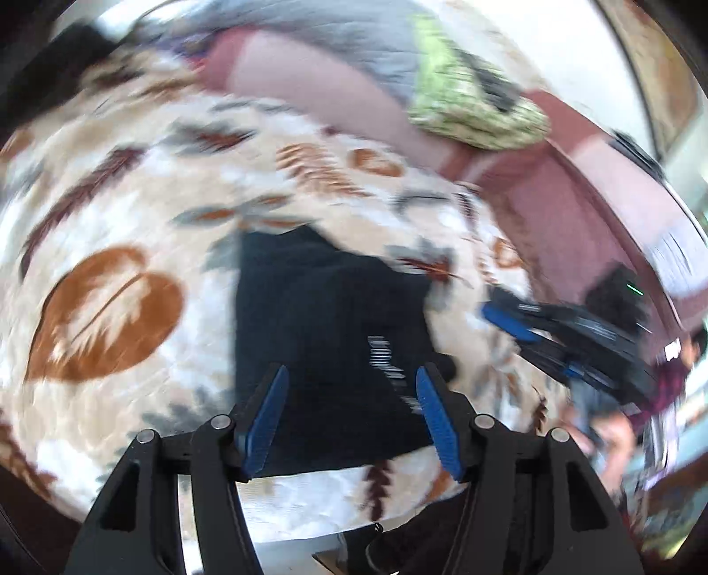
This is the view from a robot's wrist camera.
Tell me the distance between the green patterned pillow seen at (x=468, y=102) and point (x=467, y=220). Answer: 29.2 cm
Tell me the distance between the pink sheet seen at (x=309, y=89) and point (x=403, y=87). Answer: 22.3 cm
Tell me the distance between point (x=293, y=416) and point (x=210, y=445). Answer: 12.1 cm
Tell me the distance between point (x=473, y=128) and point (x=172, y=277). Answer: 72.4 cm
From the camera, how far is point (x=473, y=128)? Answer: 55.6 cm
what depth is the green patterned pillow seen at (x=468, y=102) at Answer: 46.5 cm
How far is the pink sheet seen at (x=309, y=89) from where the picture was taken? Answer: 48.9 cm
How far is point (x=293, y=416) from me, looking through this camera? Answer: 17.4 cm
